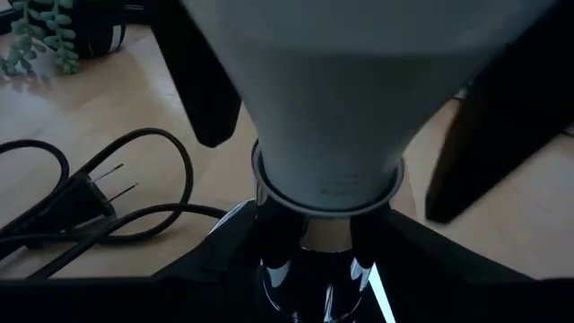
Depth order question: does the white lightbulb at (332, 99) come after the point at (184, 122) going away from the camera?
No.
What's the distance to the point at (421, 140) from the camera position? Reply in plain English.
The depth of the point at (421, 140) is 21.9 cm.
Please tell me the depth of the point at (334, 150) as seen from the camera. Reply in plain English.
The point at (334, 150) appears at a camera distance of 6.2 cm.
